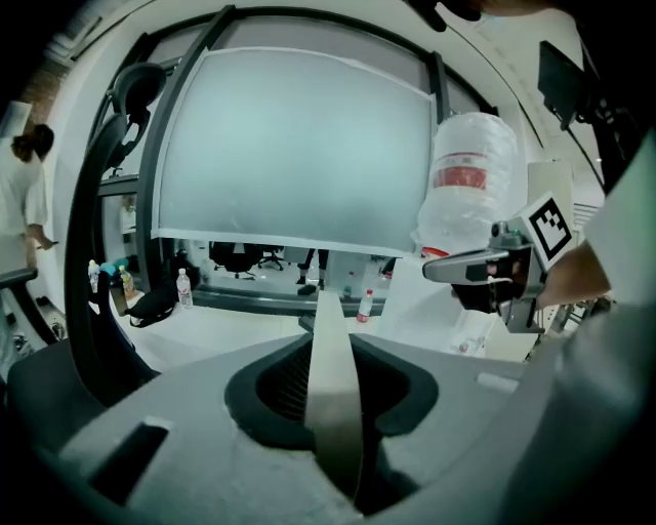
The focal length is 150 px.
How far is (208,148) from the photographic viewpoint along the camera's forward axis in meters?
0.579

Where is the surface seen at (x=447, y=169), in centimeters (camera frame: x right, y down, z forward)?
(33.9, -25.7, 33.7)

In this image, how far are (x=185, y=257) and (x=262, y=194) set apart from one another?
2.128ft

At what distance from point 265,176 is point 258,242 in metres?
0.338

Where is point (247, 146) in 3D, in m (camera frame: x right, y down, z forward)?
(-0.405, -0.575, 0.623)

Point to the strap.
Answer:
(333, 400)

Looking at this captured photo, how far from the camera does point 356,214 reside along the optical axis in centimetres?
82.8

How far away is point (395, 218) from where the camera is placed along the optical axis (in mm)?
879

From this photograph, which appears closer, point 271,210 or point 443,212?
point 443,212

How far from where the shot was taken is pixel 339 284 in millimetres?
1107

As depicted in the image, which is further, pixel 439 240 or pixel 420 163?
pixel 420 163

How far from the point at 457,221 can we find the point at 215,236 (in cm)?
101.0

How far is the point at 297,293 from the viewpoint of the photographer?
101.2 centimetres

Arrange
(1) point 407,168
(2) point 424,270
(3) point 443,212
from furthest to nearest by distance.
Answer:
1. (1) point 407,168
2. (3) point 443,212
3. (2) point 424,270

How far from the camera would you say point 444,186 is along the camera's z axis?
1.156 ft

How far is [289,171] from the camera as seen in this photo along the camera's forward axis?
0.703 m

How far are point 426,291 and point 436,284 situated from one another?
3.8 centimetres

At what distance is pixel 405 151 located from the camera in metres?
0.769
